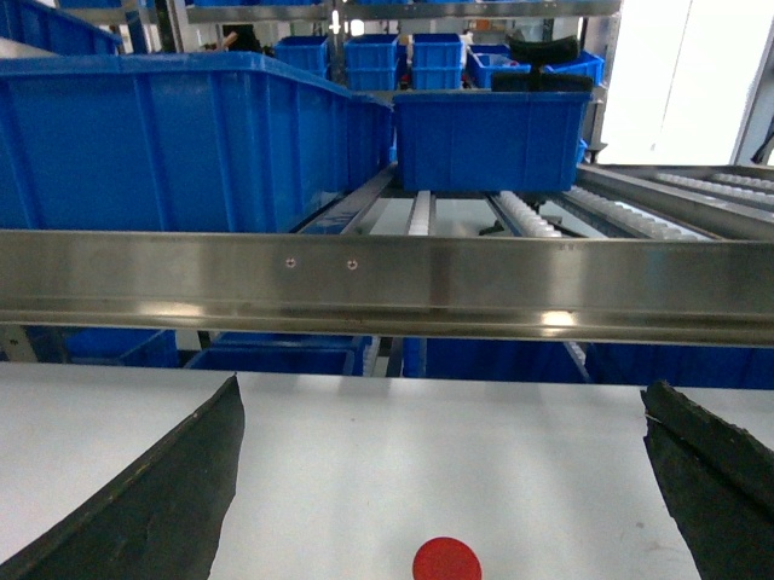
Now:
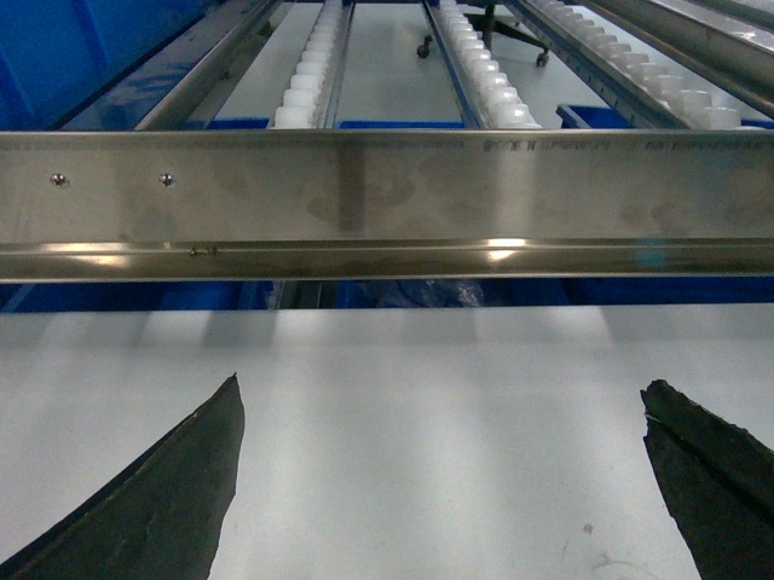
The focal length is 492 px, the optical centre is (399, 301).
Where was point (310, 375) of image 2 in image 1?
[417, 417]
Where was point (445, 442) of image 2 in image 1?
[522, 464]
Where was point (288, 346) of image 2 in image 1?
[400, 398]
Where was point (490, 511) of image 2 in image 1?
[559, 509]
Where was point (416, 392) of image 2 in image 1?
[497, 431]
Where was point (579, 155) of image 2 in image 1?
[604, 252]
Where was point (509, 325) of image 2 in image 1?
[567, 393]
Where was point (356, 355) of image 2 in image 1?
[450, 407]
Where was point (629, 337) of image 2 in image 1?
hidden
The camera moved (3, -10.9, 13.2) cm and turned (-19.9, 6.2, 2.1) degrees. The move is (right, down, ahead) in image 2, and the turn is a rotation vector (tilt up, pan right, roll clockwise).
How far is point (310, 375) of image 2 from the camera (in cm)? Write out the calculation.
In image 1: (417, 417)
Lens distortion: small
With the camera's turn undone = (417, 417) rotated by (19.9, -6.2, -2.1) degrees = (364, 244)
Parallax in y = 244 - 375 = -131 px
Pixels from centre = 244 - 301 = -57 px
Depth = (focal length * move down - pixels from centre * move ahead) / parallax = (492 * (-10.9) - (-57) * 13.2) / (-131) = (-5362.8 - (-752.4)) / (-131) = -4610.4 / (-131) = 35.2 cm
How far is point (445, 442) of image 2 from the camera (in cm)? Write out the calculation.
In image 1: (522, 464)
Lens distortion: small
With the camera's turn undone = (522, 464) rotated by (19.9, -6.2, -2.1) degrees = (464, 283)
Parallax in y = 283 - 442 = -159 px
Pixels from centre = 283 - 301 = -18 px
Depth = (focal length * move down - pixels from centre * move ahead) / parallax = (492 * (-10.9) - (-18) * 13.2) / (-159) = (-5362.8 - (-237.6)) / (-159) = -5125.2 / (-159) = 32.2 cm
